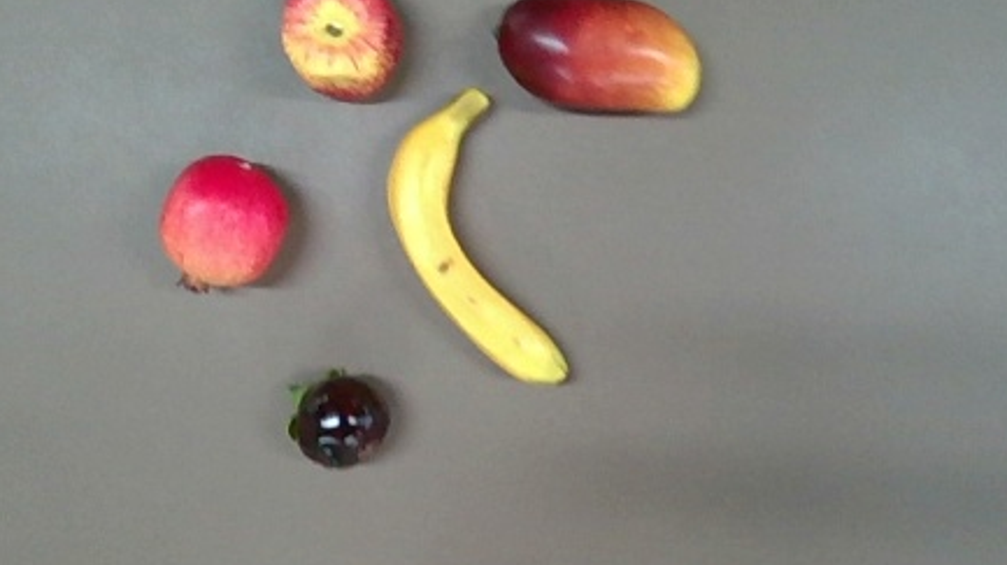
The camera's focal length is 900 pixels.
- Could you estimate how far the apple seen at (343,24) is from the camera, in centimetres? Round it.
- 51 cm
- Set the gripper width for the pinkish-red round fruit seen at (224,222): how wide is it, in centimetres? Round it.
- 7 cm
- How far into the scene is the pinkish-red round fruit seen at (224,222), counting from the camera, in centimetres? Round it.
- 53 cm
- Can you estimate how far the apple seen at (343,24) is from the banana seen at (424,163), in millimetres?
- 92 mm
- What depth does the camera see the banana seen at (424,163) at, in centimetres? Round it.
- 55 cm
